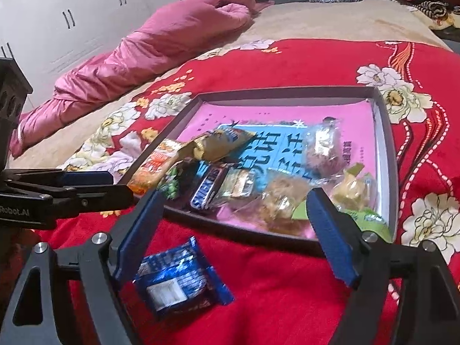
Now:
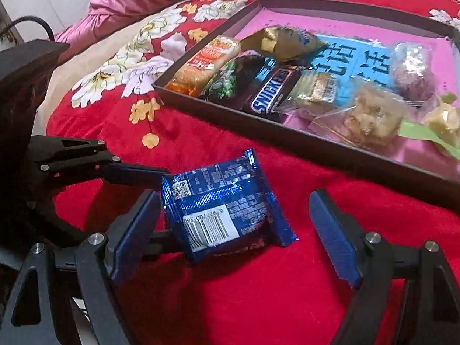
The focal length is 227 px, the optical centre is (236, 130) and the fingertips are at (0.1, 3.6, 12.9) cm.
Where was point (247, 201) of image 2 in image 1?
[191, 275]
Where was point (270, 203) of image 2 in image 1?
[210, 274]
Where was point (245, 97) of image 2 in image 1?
[187, 195]
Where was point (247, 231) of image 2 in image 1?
[192, 295]
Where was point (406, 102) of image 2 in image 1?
[315, 181]
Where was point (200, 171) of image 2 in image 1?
[156, 255]
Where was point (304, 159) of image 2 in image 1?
[233, 240]
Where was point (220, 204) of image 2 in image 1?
[171, 278]
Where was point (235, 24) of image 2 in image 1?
[178, 124]
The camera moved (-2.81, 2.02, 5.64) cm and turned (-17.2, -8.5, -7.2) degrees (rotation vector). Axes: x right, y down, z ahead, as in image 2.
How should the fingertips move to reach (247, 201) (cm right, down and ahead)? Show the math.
Match in image 1: (191, 275)
Lens distortion: too large to triangulate
Depth ≈ 13.0 cm
Right of the camera ≈ 0.7 cm
Down from the camera ≈ 4.2 cm
Offset = (right, down, depth) - fingertips = (0.7, 4.2, 13.0) - (0.1, 3.6, 12.9) = (0.6, 0.6, 0.1) cm
Between the fingers? yes
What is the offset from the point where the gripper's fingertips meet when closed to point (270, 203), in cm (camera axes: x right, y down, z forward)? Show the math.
Match in image 1: (210, 274)
Lens distortion: too large to triangulate
Depth ≈ 13.4 cm
Right of the camera ≈ 2.1 cm
Down from the camera ≈ 4.5 cm
Offset = (right, down, depth) - fingertips = (2.1, 4.5, 13.4) - (0.1, 3.6, 12.9) = (2.0, 0.9, 0.5) cm
Between the fingers? yes
